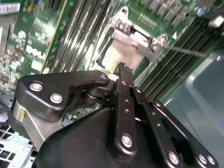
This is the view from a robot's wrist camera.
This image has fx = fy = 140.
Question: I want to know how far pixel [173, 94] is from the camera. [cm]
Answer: 20.2 cm

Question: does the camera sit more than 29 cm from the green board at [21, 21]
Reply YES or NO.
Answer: NO

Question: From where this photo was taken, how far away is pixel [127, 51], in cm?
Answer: 16.6 cm

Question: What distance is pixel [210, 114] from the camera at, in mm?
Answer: 141 mm

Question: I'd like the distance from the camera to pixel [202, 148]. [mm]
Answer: 88 mm

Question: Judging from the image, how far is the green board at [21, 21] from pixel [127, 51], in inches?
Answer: 5.0 in

